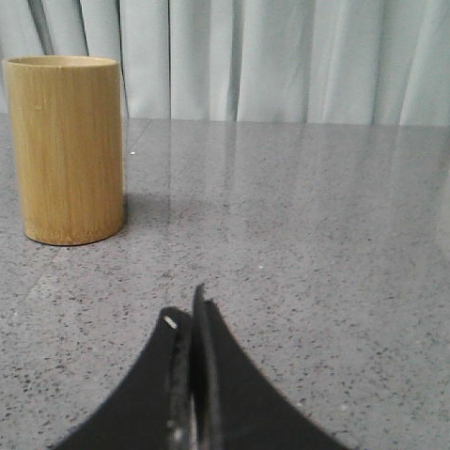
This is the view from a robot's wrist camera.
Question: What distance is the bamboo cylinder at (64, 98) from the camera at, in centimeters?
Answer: 30.8

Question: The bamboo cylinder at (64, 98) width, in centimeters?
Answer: 7.8

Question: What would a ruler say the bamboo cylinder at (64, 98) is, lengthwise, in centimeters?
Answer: 14.8

